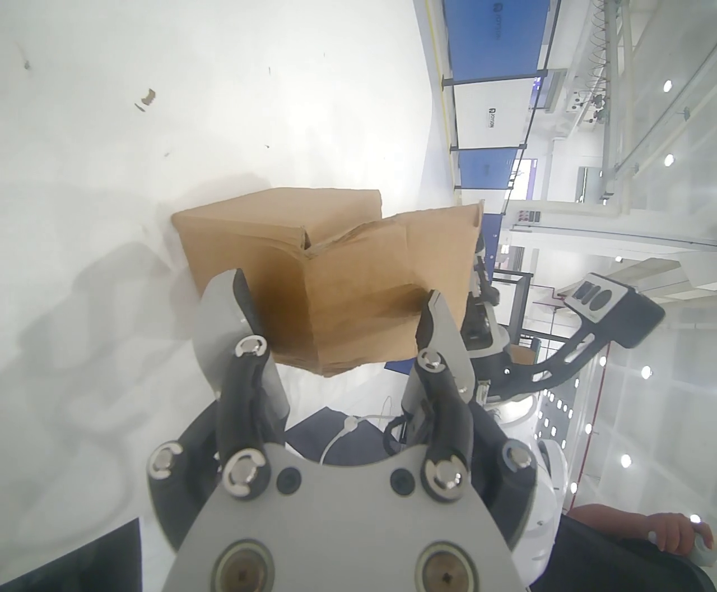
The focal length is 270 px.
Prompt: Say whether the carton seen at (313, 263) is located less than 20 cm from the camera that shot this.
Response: Yes

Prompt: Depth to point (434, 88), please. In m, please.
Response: Point (434, 88) sits about 3.027 m away.

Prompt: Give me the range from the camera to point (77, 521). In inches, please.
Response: Somewhere near 4.3 in.

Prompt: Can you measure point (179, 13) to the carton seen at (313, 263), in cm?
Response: Around 13.8 cm.

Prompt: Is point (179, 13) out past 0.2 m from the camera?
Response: No

